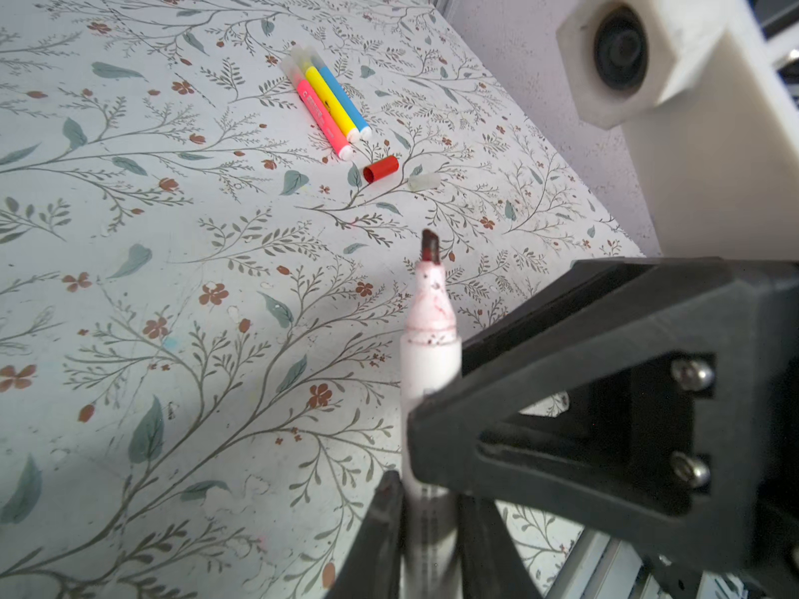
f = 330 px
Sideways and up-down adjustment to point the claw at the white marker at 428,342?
1 millimeter to the left and 42 millimeters up
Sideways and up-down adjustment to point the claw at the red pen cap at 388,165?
43 millimeters to the left and 45 millimeters up
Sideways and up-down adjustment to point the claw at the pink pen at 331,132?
98 millimeters to the left and 74 millimeters up
